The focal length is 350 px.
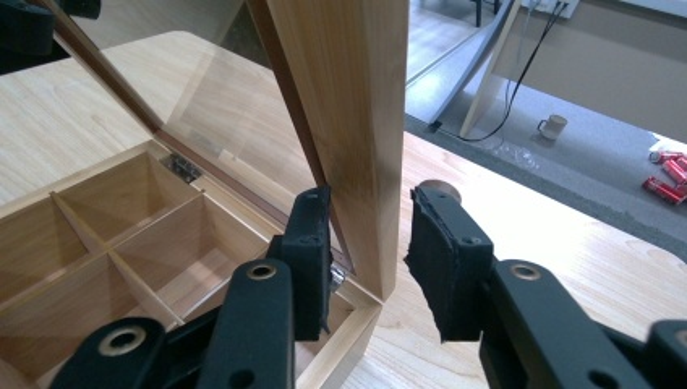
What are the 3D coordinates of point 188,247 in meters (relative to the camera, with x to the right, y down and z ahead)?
(-0.119, 0.041, 0.271)

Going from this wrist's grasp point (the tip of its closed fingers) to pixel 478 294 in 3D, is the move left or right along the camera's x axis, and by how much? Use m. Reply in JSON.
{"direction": "right", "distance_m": 0.020}

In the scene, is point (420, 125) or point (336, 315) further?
point (420, 125)

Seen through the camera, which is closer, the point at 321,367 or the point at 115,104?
the point at 321,367

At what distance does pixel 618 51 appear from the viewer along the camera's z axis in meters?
1.197

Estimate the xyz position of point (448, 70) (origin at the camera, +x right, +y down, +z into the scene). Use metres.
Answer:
(0.668, -0.784, 2.228)

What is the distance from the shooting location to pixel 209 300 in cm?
20.4

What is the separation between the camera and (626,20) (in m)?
1.143

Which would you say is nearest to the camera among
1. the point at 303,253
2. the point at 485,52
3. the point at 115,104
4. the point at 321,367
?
the point at 303,253

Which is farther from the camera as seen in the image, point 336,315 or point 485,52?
point 485,52

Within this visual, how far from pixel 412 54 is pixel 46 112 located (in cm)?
225.4

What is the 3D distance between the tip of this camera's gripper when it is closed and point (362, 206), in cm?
1.7

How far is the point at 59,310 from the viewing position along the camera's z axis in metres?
0.203

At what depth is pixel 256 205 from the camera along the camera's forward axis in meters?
0.244

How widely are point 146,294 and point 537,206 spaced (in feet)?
1.271

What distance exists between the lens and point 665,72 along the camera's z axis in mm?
1175

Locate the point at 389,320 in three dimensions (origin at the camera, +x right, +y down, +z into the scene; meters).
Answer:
(0.037, 0.100, 0.279)

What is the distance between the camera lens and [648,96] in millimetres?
1233

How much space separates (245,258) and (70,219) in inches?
4.71

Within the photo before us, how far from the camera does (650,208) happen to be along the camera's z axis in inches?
58.26

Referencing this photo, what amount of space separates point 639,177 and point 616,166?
102 mm

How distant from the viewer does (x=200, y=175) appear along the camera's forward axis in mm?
266

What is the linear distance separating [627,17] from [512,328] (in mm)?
1524

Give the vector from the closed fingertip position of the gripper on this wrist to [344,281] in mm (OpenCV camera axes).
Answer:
(-8, 46, 101)

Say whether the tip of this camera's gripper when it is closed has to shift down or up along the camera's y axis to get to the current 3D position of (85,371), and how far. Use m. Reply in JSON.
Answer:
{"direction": "down", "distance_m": 0.018}

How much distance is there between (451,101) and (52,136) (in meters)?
1.616

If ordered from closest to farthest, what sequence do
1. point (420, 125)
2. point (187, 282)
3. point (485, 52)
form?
point (187, 282) → point (485, 52) → point (420, 125)
